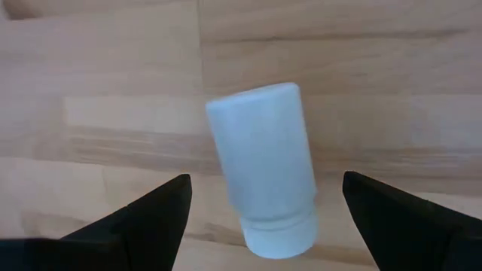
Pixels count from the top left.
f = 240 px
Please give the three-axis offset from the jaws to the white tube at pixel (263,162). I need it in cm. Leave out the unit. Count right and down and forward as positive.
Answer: [-0.2, -1.1, -0.4]
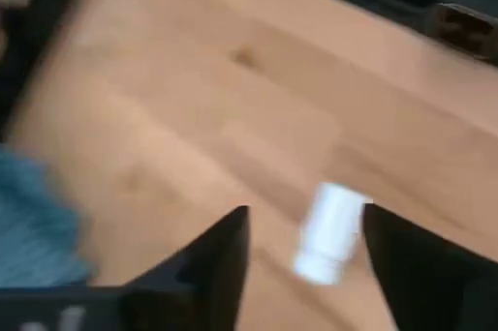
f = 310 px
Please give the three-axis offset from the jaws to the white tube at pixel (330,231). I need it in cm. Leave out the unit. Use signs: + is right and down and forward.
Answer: [3.3, 8.2, 11.6]
